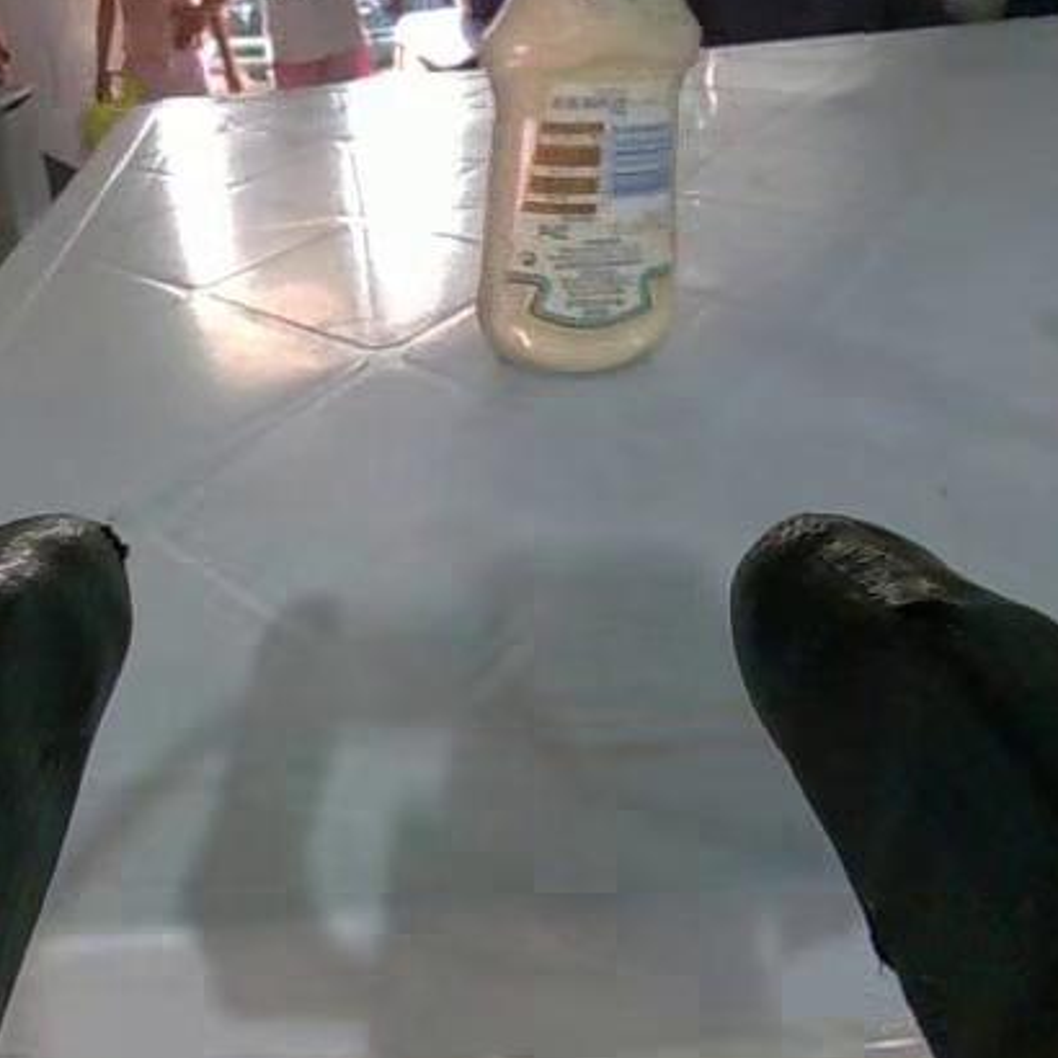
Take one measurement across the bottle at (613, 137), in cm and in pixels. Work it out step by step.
Real span: about 5.2 cm
Opposite edges: (492, 135), (680, 139)
Span in the image = sqrt((680 - 492)^2 + (139 - 135)^2) = 188 px
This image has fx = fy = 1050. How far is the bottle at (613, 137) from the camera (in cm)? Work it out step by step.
Distance from the camera = focal length * real span / span in the image = 1050 * 5.2 / 188 = 29.0 cm
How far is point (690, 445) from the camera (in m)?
0.30
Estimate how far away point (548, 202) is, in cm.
29.3
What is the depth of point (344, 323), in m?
0.41
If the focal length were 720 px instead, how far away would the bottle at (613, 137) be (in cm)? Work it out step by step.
Distance from the camera = focal length * real span / span in the image = 720 * 5.2 / 188 = 19.9 cm
